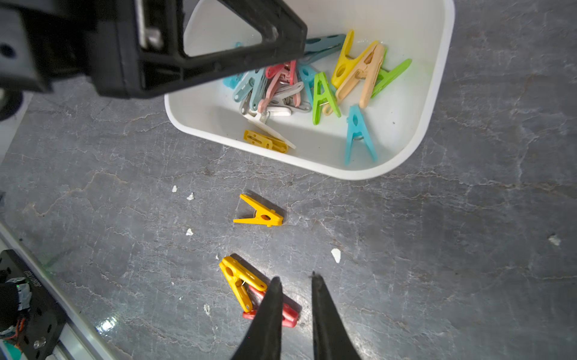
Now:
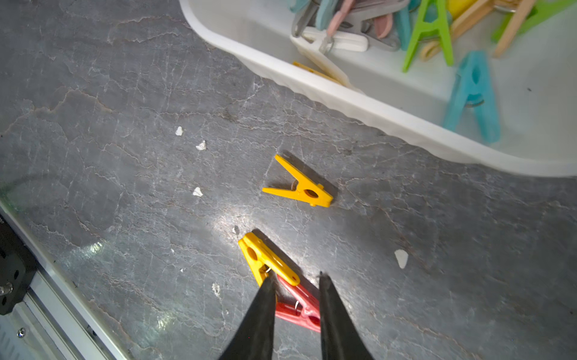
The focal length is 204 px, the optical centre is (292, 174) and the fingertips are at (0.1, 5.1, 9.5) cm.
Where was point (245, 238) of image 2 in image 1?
[223, 260]
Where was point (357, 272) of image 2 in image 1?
[308, 273]
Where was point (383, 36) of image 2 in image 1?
[298, 105]
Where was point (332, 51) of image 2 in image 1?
[270, 118]
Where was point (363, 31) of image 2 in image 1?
[286, 103]
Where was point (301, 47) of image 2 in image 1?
[249, 119]
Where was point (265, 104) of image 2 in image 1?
[232, 160]
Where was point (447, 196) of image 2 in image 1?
[359, 202]
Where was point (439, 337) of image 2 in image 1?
[372, 314]
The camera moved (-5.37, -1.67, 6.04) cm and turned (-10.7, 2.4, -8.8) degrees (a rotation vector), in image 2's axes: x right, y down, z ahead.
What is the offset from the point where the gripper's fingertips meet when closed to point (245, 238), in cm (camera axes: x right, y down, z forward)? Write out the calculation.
In image 1: (223, 260)
Lens distortion: small
With the camera's turn undone = (223, 260) rotated by (10.7, -2.4, 8.8) degrees = (208, 208)
Disparity in x = 208 − 245 = -37 px
Pixels from centre = 208 − 292 = -84 px
Depth = (focal length × move right − pixels from centre × move ahead) ÷ disparity = (204 × (-5.37) − (-84) × 6.04) ÷ (-37) = (-1095.48 − (-507.36)) ÷ (-37) = -588.12 ÷ (-37) = 15.9 cm
Right of the camera ≈ -3.7 cm
Down from the camera ≈ 4.7 cm
From the fingertips = (right, down, depth) − fingertips = (-3.7, 4.7, 15.9) − (0.1, 5.1, 9.5) = (-3.8, -0.4, 6.4) cm
Between the fingers? no
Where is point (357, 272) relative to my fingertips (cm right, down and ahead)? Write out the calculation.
In image 1: (308, 273)
Lens distortion: small
With the camera's turn undone = (308, 273) rotated by (10.7, -2.4, 8.8) degrees = (287, 230)
Disparity in x = 287 − 357 = -70 px
Pixels from centre = 287 − 292 = -5 px
Depth = (focal length × move right − pixels from centre × move ahead) ÷ disparity = (204 × (-5.37) − (-5) × 6.04) ÷ (-70) = (-1095.48 − (-30.2)) ÷ (-70) = -1065.28 ÷ (-70) = 15.2 cm
Right of the camera ≈ 4.9 cm
Down from the camera ≈ 6.9 cm
From the fingertips = (right, down, depth) − fingertips = (4.9, 6.9, 15.2) − (0.1, 5.1, 9.5) = (4.8, 1.8, 5.7) cm
Between the fingers? no
